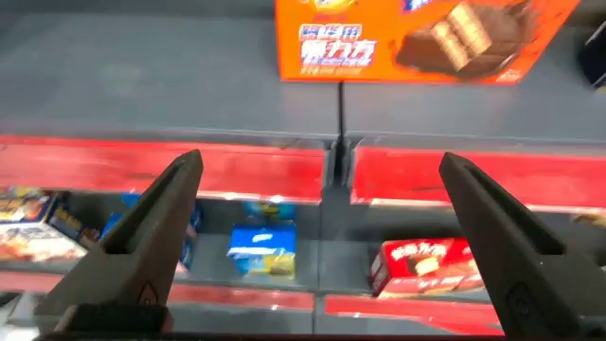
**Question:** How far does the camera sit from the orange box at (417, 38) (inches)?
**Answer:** 8.1in

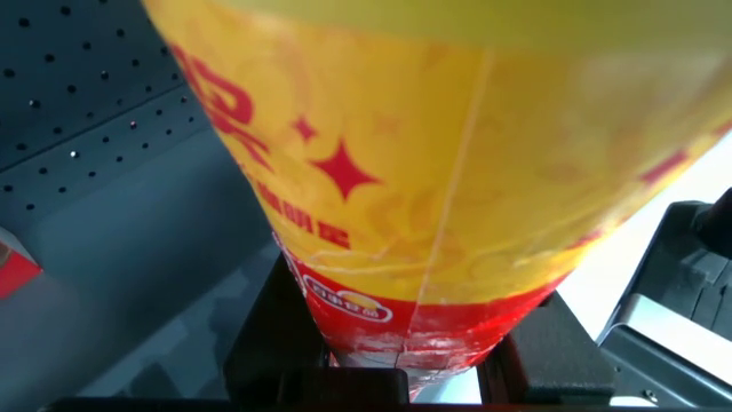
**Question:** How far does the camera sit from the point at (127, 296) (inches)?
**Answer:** 10.7in

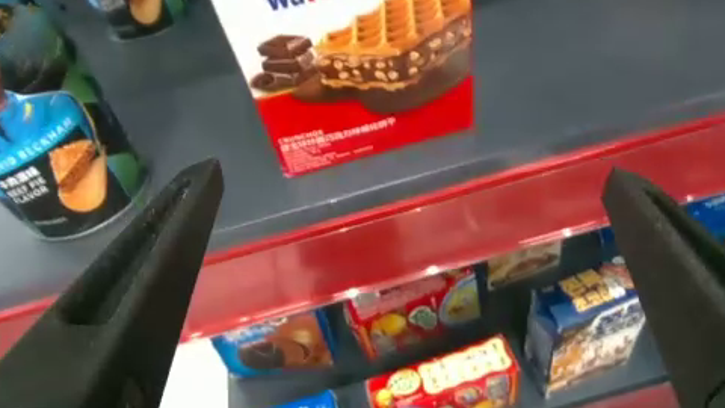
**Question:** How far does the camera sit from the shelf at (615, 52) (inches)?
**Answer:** 10.2in

